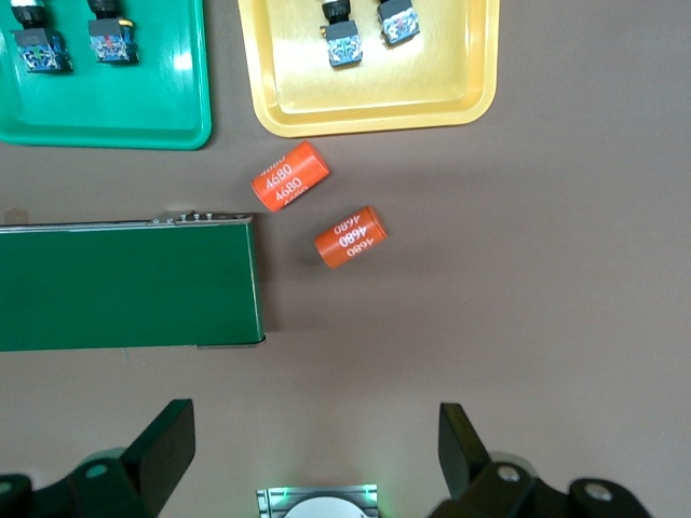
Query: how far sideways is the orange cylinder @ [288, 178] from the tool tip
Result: Estimate: 0.054 meters left.
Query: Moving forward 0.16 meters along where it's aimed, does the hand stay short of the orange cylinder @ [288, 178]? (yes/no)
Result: yes
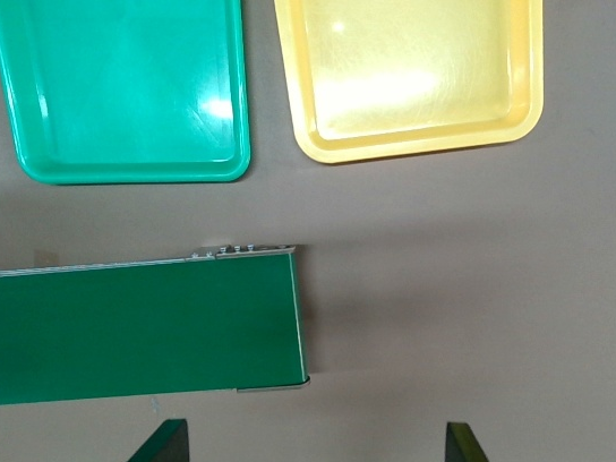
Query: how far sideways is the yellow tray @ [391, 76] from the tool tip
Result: Estimate: 0.058 meters right.
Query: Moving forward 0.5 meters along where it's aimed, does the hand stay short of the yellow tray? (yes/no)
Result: no
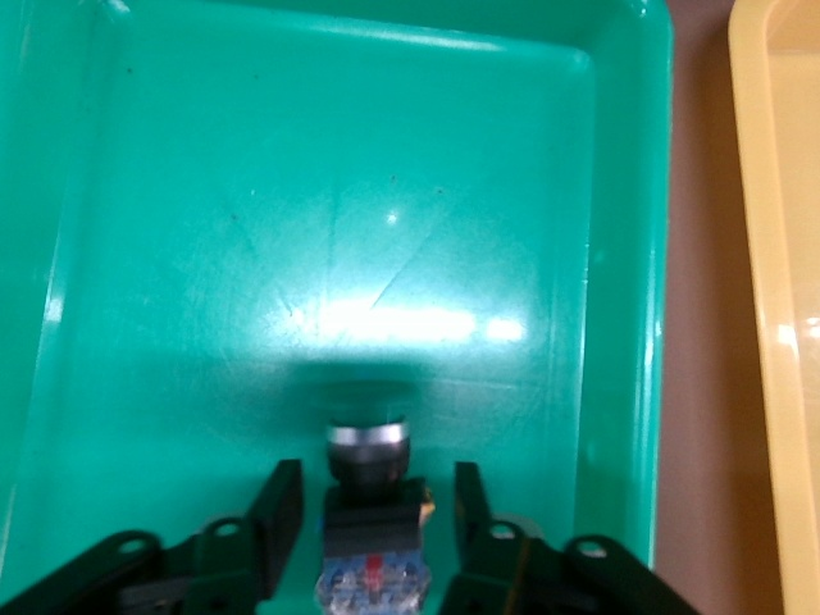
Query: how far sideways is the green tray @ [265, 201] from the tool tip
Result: Estimate: 0.048 meters left.
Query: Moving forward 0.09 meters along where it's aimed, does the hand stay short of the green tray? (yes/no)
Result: no
